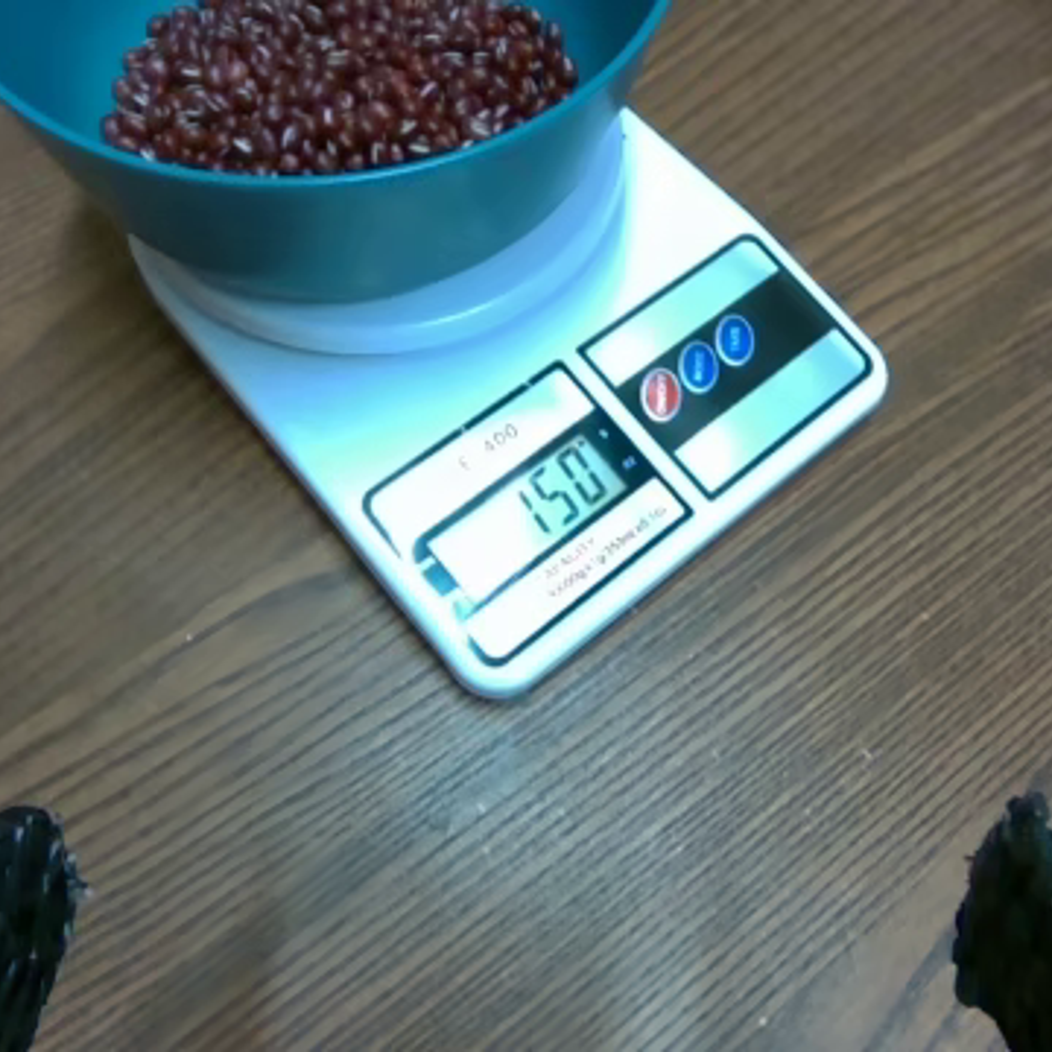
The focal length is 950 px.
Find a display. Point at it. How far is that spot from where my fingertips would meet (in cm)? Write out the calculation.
Where the fingertips would meet: pixel (525, 866), depth ≈ 9.5 cm
Display: pixel (568, 483), depth ≈ 24.7 cm
Forward = object depth − fingertip depth = 24.7 − 9.5 = 15.2 cm
Right of the fingertips ≈ 0.9 cm
Down from the fingertips ≈ -4.6 cm
Total distance = √(forward² + right² + down²) = √(15.2² + 0.9² + (-4.6)²) = 15.9 cm
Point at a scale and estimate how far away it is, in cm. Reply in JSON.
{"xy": [542, 419], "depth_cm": 25.2}
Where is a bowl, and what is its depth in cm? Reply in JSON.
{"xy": [319, 238], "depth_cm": 19.5}
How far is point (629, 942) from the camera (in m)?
0.220
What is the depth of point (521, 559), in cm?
23.9
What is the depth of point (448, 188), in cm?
18.9
